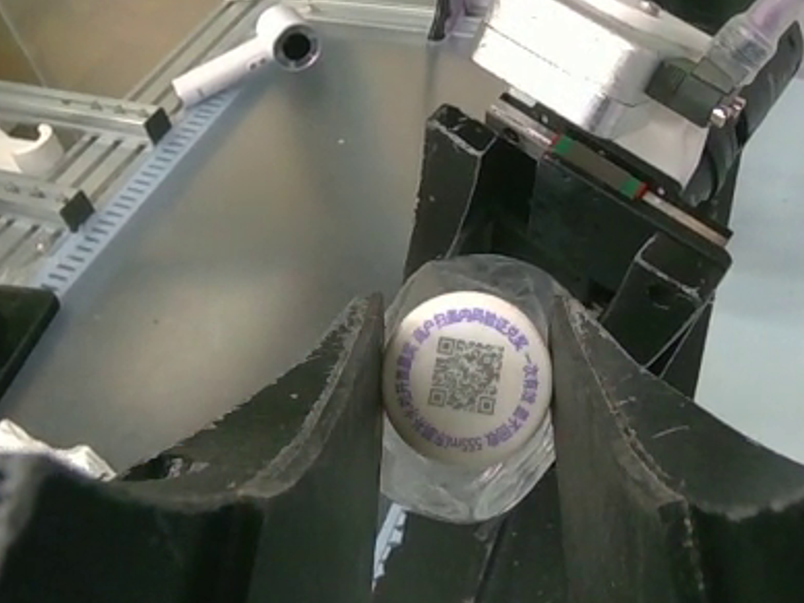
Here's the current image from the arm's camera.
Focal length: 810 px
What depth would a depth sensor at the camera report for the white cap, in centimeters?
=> Roughly 12.8 centimetres from the viewpoint.
